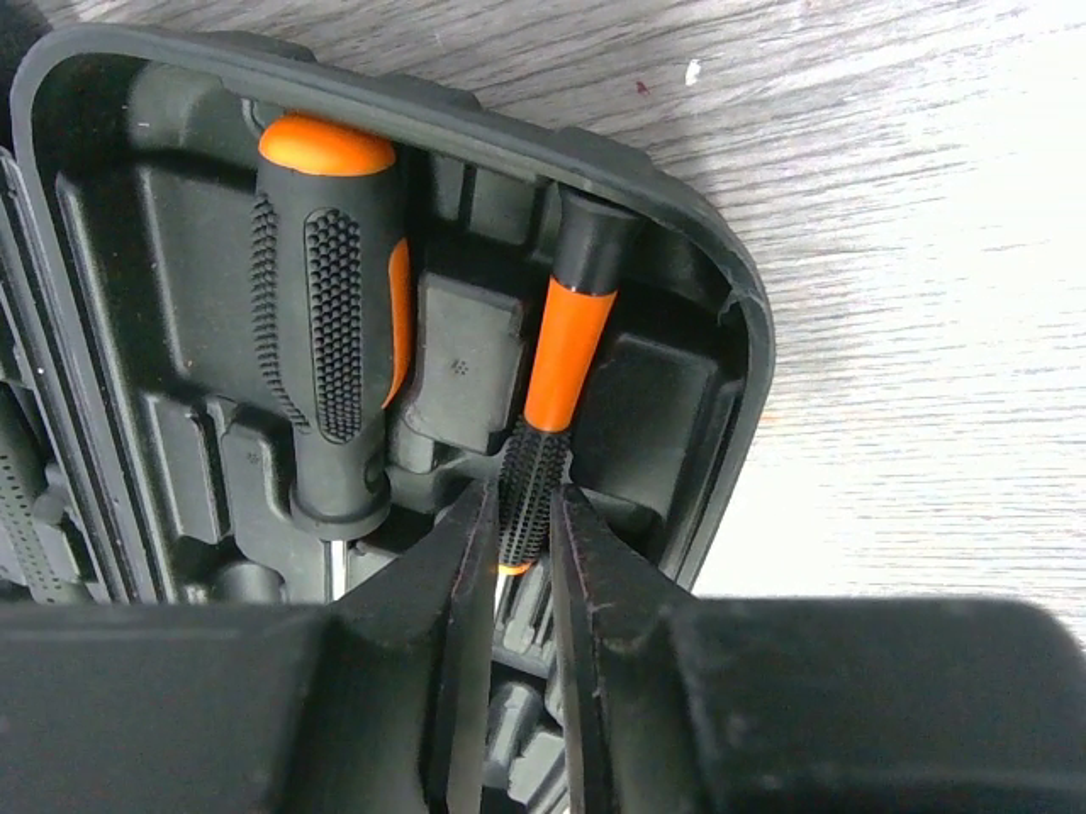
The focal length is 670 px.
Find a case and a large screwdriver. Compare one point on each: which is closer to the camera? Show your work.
Case: at (148, 457), depth ≈ 16.9 cm
Large screwdriver: at (330, 246), depth ≈ 11.1 cm
Compare the depths: 11.1 < 16.9
Closer to the camera: large screwdriver
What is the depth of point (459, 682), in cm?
7.1
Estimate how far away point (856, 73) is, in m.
0.106
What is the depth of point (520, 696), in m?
0.206
